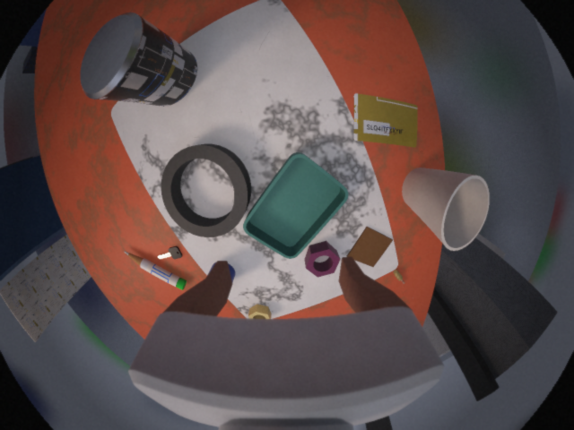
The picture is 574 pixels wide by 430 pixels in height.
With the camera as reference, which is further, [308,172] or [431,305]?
[431,305]

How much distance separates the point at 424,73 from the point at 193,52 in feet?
0.92

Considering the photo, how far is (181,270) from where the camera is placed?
265 millimetres

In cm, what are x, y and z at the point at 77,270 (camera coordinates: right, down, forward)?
(-160.7, 42.3, 85.2)

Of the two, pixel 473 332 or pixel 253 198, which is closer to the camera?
pixel 253 198

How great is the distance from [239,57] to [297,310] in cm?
35.7

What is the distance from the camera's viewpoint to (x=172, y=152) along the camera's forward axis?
7.83 inches

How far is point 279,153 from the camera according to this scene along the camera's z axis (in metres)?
0.20

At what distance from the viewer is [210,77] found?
168 millimetres

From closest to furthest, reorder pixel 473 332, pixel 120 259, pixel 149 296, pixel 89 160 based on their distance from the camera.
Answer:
pixel 89 160
pixel 120 259
pixel 149 296
pixel 473 332

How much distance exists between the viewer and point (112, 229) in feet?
0.78

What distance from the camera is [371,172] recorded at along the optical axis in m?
0.21

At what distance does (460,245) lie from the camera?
148mm

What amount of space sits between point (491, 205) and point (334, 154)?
1.94m

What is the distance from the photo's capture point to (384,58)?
15.7cm

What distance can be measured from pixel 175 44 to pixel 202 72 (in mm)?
56

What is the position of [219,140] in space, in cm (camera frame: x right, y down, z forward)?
(-7.4, -8.2, 19.6)

